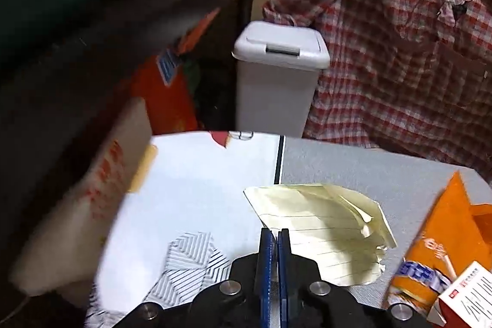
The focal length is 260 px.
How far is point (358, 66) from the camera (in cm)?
71.2
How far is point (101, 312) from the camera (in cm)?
14.2
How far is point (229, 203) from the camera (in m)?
0.233
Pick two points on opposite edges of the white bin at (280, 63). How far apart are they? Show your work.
Physical size ~ 16.3 cm
Edges: (237, 74), (316, 83)
Apparent size = sqrt((316 - 237)**2 + (83 - 74)**2) = 80 px
